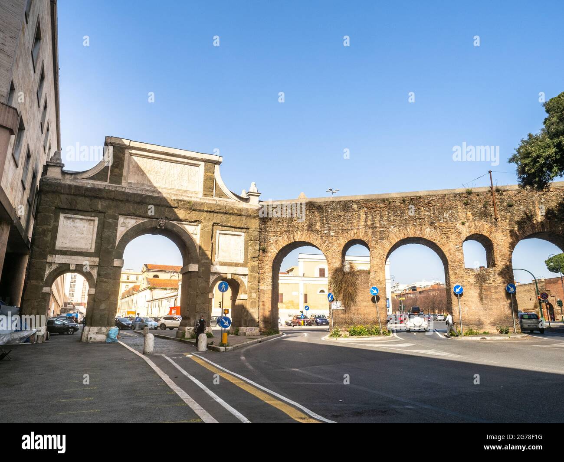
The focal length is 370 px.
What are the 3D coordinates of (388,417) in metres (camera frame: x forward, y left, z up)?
(4.84, -1.39, -2.43)

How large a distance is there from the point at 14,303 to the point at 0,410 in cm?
1825

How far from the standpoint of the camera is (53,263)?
1903cm

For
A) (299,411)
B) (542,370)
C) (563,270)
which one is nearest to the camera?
(299,411)

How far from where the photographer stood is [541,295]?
30.5m

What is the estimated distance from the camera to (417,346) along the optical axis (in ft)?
49.9

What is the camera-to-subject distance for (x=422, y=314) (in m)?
31.4

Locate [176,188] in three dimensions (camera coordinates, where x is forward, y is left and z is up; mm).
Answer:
(22656, 6409, 2564)

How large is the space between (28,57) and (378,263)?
757 inches

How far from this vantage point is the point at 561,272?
1766 inches

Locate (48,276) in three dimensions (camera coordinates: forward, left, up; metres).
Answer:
(18.73, 11.77, -2.27)

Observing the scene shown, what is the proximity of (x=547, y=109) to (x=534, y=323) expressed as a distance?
43.7ft

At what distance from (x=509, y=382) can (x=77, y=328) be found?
3070 centimetres

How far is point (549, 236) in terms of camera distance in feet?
69.7

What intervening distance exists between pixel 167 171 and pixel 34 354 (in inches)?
497

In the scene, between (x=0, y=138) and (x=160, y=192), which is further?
(x=160, y=192)

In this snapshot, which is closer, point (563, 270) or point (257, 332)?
point (257, 332)

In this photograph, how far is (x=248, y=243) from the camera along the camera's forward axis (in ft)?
78.3

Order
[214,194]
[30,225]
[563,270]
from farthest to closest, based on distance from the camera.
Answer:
[563,270] → [214,194] → [30,225]

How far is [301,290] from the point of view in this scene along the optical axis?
182ft

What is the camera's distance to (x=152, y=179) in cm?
2222

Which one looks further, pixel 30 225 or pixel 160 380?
pixel 30 225

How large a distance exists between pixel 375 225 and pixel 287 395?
17537 millimetres
